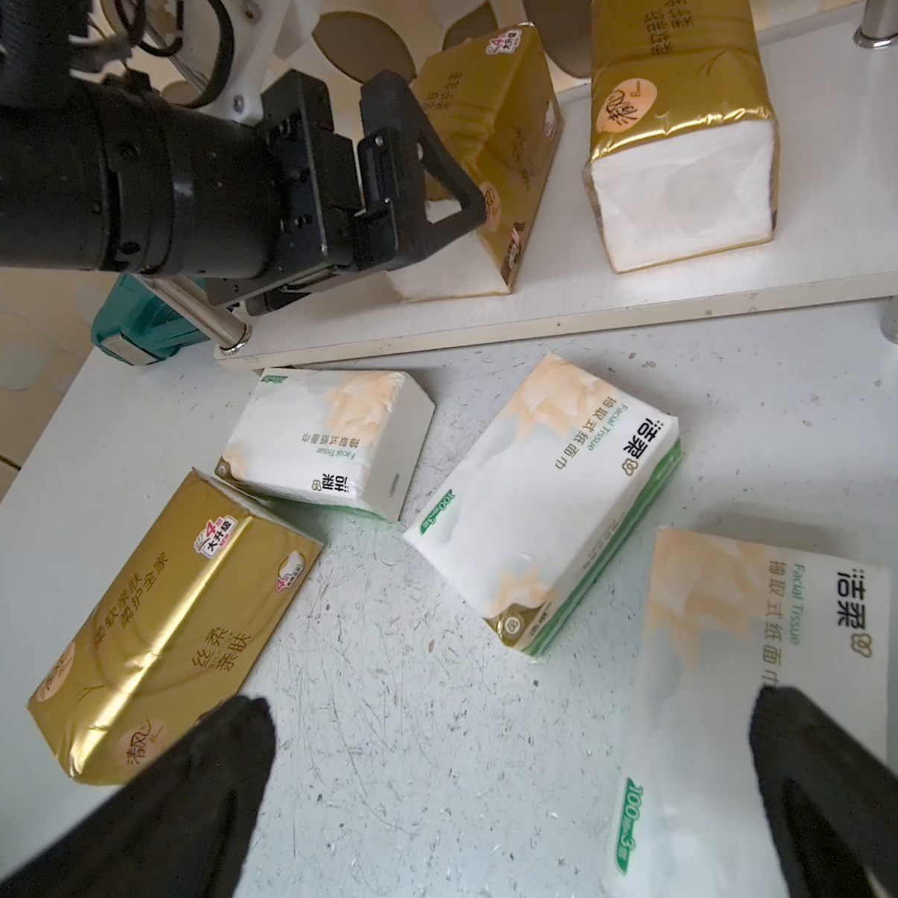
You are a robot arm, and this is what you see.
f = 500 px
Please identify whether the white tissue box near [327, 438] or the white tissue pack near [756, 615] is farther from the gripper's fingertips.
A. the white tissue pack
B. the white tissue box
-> B
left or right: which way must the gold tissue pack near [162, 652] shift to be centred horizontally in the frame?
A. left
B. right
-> B
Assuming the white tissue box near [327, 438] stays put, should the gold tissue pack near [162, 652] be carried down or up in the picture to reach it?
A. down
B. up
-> B
